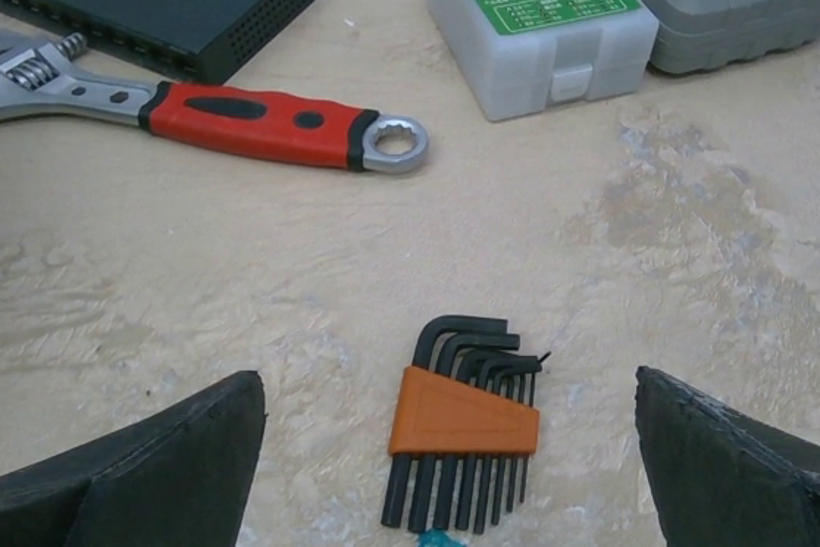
[request] Is the green label @ (542, 19) less than 28 centimetres away from the gripper tips or not? Return a boolean.
[reply] true
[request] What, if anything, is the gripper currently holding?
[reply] Nothing
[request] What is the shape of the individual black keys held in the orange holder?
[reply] L-shaped
[request] Would the red-handled adjustable wrench @ (175, 103) remain out ahead of the end effector after it moves 40 centimetres forward? Return a boolean.
[reply] false
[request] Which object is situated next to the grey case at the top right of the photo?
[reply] A white box with a green label is next to the grey case.
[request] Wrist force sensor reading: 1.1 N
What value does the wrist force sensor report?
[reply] The wrist force sensor reports 1.1 N.
[request] State whether the red-handled adjustable wrench @ (175, 103) appears left or right of the gripper.
[reply] left
